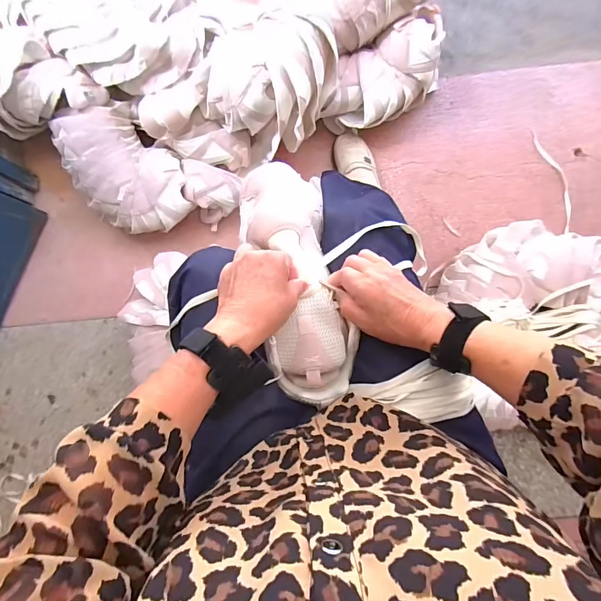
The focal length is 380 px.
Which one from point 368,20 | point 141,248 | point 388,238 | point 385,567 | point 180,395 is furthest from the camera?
point 141,248

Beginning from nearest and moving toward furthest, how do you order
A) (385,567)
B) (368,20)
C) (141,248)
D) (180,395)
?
(385,567) → (180,395) → (368,20) → (141,248)

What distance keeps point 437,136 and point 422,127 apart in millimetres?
42

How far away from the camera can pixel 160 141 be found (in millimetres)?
833

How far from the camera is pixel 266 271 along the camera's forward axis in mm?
334

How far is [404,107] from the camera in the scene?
31.88 inches

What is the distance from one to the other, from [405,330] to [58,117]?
0.844m

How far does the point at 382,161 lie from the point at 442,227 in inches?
8.36

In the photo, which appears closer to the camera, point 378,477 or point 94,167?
point 378,477

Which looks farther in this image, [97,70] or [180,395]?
[97,70]

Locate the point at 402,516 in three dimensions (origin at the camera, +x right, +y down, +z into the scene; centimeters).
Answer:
(6.0, 12.6, 21.9)

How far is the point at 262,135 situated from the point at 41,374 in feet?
2.486

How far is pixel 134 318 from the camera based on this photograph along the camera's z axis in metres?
0.741

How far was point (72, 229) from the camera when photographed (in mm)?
878

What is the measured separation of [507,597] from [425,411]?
23.9 cm

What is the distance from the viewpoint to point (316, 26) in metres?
0.660

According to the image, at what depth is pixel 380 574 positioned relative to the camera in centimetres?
18.4

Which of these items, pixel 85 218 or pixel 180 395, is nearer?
pixel 180 395

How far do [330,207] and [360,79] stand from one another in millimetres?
452

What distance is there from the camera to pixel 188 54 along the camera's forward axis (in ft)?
2.326

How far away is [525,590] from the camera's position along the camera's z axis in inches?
6.49

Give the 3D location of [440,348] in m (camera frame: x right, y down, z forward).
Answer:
(0.123, 0.042, 0.330)

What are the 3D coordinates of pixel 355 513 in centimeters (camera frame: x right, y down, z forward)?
(3.5, 13.4, 23.7)
